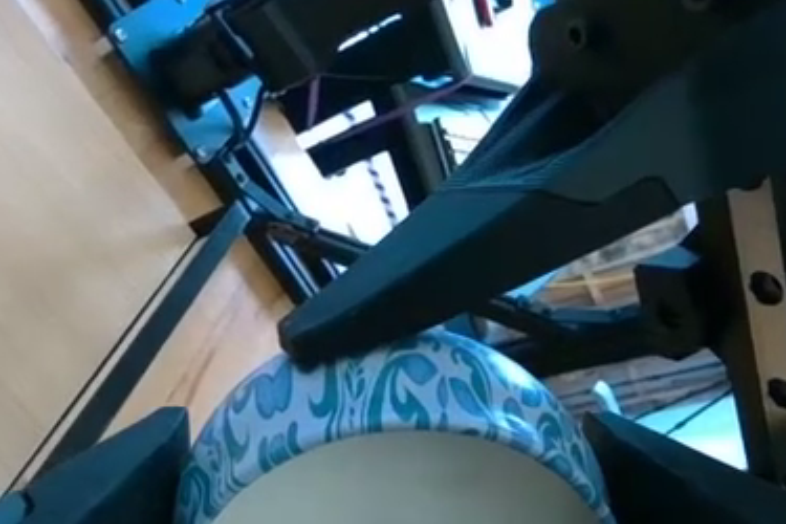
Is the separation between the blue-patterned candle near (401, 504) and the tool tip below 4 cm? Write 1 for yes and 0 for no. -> 1
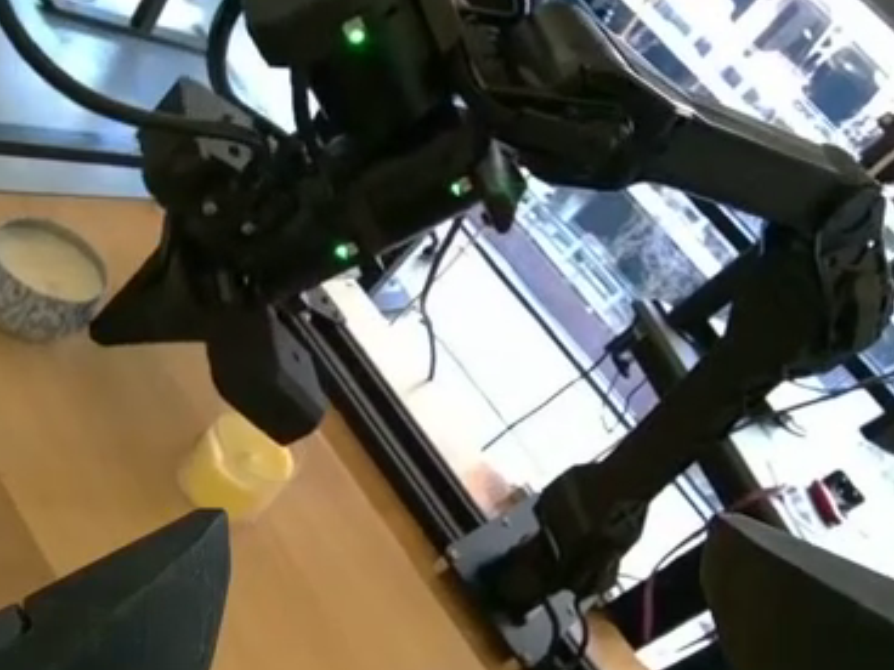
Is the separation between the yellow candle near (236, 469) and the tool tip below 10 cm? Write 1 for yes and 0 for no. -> 0
